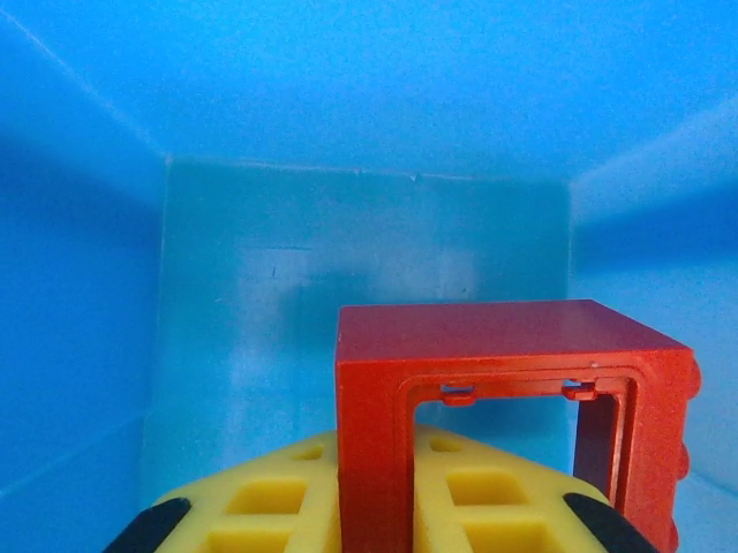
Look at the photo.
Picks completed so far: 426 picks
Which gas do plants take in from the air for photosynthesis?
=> Carbon dioxide
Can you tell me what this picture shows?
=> Two yellow gripper fingers are holding a red, hollow rectangular plastic piece with rounded studs on one side, inside a blue container.
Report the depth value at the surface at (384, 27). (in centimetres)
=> approx. 7.2cm
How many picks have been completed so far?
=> 426 picks have been completed so far.
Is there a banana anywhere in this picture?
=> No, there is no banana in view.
